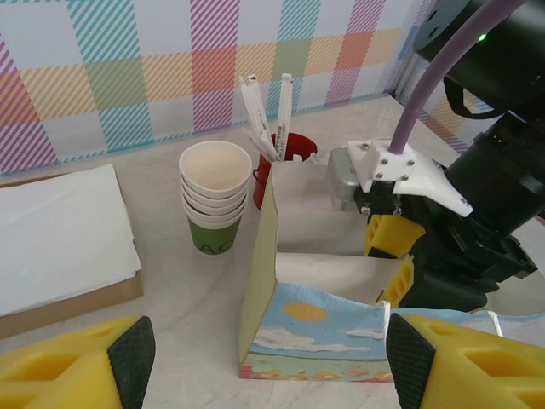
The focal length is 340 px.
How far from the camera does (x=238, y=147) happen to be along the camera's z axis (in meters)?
0.430

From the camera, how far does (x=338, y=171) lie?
0.199 metres

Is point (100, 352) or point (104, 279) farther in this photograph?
point (104, 279)

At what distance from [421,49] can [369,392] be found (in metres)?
0.411

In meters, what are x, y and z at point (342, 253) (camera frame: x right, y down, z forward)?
(0.087, 0.056, 0.389)

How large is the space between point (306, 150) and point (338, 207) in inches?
14.57

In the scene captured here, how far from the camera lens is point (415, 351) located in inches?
3.01

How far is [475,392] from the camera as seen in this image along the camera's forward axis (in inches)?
2.19

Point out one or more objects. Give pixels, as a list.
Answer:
- bag [260, 264]

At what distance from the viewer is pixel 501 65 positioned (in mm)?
162

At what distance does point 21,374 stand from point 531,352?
101 mm

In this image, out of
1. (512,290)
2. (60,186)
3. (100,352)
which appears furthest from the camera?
(60,186)

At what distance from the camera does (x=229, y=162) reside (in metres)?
0.427

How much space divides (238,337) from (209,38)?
49.5cm

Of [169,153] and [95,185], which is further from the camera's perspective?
[169,153]

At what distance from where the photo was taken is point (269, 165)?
20.13 inches

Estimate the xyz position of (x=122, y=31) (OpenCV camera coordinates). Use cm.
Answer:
(-22.4, -26.7, 50.9)

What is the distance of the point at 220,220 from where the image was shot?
424 mm
